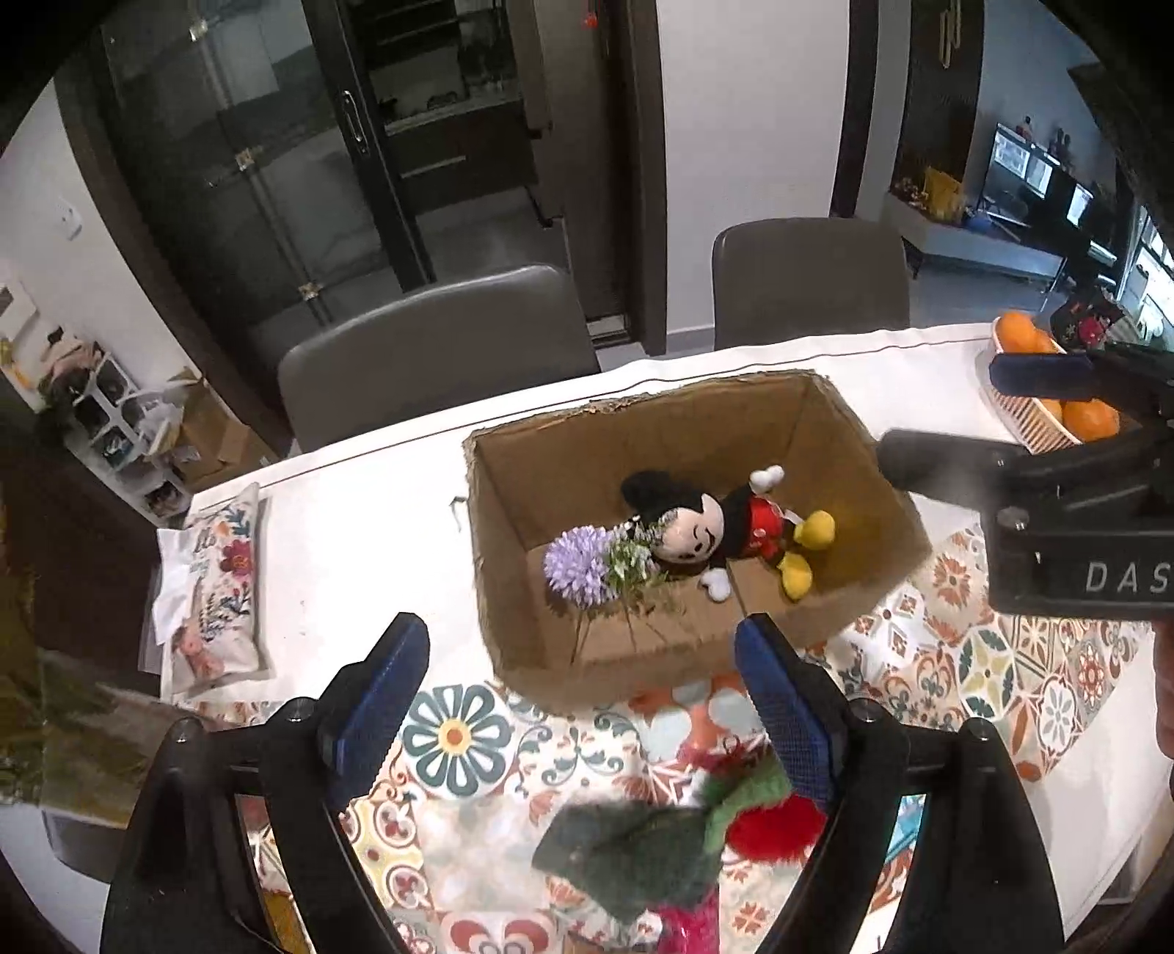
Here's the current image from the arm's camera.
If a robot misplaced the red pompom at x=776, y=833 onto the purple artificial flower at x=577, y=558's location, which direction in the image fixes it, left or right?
right
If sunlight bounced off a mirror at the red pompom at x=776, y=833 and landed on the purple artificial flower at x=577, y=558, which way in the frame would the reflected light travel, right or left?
left
